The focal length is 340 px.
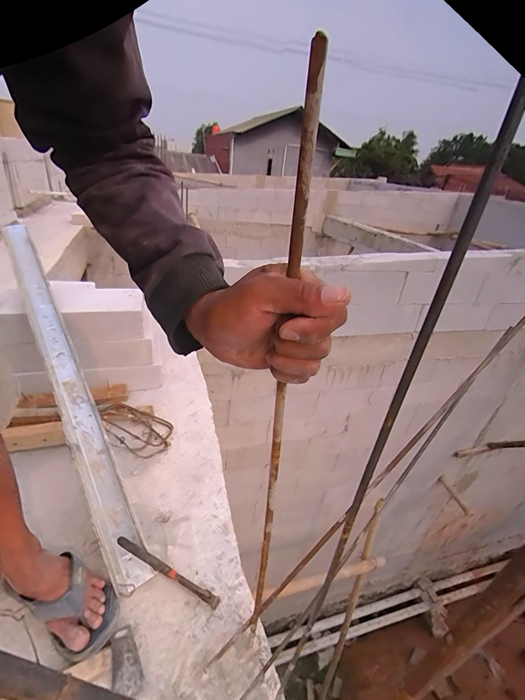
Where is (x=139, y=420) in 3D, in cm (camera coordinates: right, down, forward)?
(-36.5, 21.0, 101.0)

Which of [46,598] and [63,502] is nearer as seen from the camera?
[46,598]

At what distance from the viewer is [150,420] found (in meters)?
1.014

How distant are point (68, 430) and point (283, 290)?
774 mm

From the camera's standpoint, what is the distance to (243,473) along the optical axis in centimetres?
253.9

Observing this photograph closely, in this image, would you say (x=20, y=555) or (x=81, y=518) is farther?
(x=81, y=518)

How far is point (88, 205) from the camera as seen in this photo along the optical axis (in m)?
0.314

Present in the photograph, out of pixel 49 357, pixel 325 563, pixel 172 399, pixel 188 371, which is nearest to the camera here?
pixel 49 357

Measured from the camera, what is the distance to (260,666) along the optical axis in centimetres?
55.9

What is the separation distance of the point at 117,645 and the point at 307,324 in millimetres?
662

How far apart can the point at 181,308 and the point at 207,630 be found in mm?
632

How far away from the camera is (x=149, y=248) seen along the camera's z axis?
0.290 meters

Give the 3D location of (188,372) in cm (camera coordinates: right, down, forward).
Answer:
(-28.1, 8.7, 129.0)

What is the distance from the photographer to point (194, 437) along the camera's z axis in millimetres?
1005

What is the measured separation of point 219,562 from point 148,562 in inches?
5.78

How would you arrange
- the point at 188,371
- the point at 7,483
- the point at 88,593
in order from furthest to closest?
the point at 188,371 > the point at 88,593 > the point at 7,483

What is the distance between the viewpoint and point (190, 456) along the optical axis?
3.130ft

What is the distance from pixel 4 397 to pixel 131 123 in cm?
43.1

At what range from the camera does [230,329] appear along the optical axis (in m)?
0.231

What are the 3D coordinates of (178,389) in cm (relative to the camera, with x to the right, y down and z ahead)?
(-29.1, 13.8, 117.2)

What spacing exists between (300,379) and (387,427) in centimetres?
7.0

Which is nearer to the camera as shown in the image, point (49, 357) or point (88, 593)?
point (88, 593)

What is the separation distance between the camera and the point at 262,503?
2.476 m
